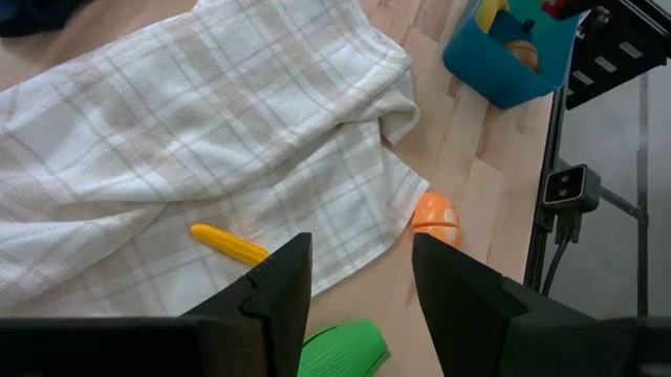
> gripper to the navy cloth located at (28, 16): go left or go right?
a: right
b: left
b
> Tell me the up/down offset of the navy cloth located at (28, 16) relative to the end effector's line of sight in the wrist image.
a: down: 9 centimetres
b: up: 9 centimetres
b
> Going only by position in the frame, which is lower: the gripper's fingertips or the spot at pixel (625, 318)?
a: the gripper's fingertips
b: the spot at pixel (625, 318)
b
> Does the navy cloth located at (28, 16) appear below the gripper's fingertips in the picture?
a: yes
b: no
b
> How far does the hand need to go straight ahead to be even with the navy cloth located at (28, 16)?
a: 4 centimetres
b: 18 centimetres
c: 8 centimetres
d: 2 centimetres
b
